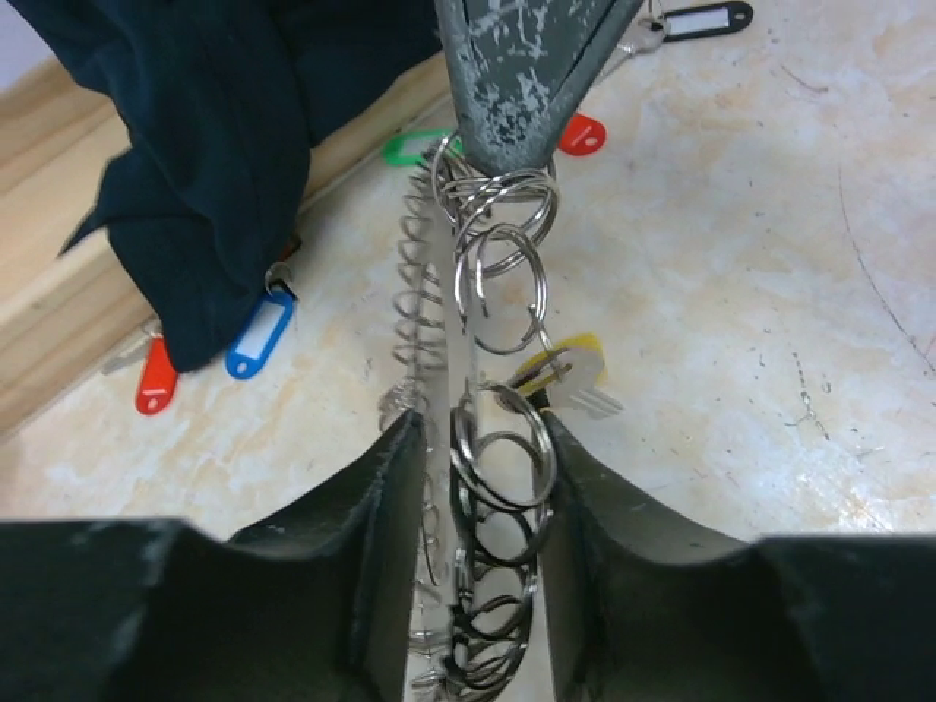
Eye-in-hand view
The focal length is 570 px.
Suppose the red-tagged key @ [157, 380] gets bumped leftward in the photo. Does that move it toward the centre? Answer: No
Suppose a toy car drives from the blue-tagged key @ [249, 354] straight to the photo's left side. Does it have to cross the middle of the photo? Answer: No
